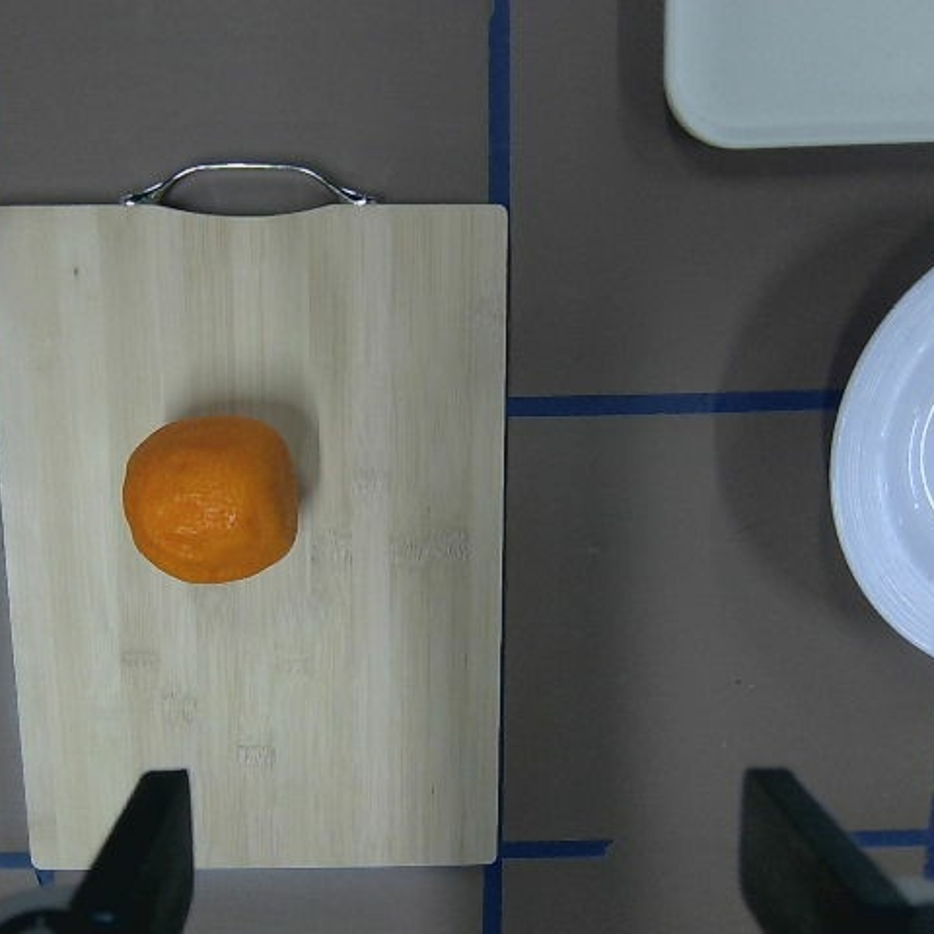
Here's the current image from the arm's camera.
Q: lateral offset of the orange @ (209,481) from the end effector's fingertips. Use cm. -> Left by 8.5 cm.
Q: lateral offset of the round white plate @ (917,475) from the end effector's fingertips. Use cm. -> Right by 24.3 cm.
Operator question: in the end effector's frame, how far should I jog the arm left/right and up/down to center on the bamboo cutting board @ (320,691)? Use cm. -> Left by 4.7 cm, down by 8.4 cm.
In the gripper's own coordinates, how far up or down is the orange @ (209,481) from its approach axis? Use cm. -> Up by 3.1 cm.
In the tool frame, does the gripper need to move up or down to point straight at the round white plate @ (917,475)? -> Up.
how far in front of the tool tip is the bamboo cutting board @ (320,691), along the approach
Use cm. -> About 28.2 cm.
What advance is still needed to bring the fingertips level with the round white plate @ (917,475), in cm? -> About 27.7 cm.
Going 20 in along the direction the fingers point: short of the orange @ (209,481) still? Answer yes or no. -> No.
